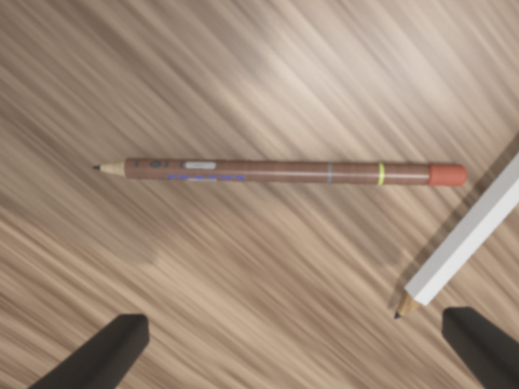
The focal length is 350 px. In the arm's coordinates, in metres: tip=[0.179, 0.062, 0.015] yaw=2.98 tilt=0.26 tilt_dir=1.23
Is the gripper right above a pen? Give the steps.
Pen: pixel (289, 171)
Spot straight below the gripper: (298, 252)
Offset right in the picture ~ -0.003 m
Offset up in the picture ~ 0.034 m
Picture right, in the arm's axes = (cos(yaw), sin(yaw)) = (cos(2.98), sin(2.98)) = (-0.987, 0.161)
Picture up, in the arm's axes = (-sin(yaw), cos(yaw)) = (-0.161, -0.987)
Move = offset right * picture right + offset up * picture up = -0.003 * (-0.987, 0.161) + 0.034 * (-0.161, -0.987) = (-0.003, -0.034) m
New position = tip + move = (0.179, 0.062) + (-0.003, -0.034) = (0.176, 0.028) m
Distance to move = sqrt((-0.003)**2 + (-0.034)**2) = 0.034 m
Lined up (within 0.02 m)? 0.034 >= 0.02, so no
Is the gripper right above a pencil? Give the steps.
Pencil: pixel (509, 188)
Spot straight below the gripper: (298, 252)
Offset right in the picture ~ 0.067 m
Offset up in the picture ~ 0.029 m
Picture right, in the arm's axes = (cos(yaw), sin(yaw)) = (cos(2.98), sin(2.98)) = (-0.987, 0.161)
Picture up, in the arm's axes = (-sin(yaw), cos(yaw)) = (-0.161, -0.987)
Move = offset right * picture right + offset up * picture up = 0.067 * (-0.987, 0.161) + 0.029 * (-0.161, -0.987) = (-0.071, -0.018) m
New position = tip + move = (0.179, 0.062) + (-0.071, -0.018) = (0.108, 0.044) m
Distance to move = sqrt((-0.071)**2 + (-0.018)**2) = 0.073 m
Lined up (within 0.02 m)? 0.073 >= 0.02, so no
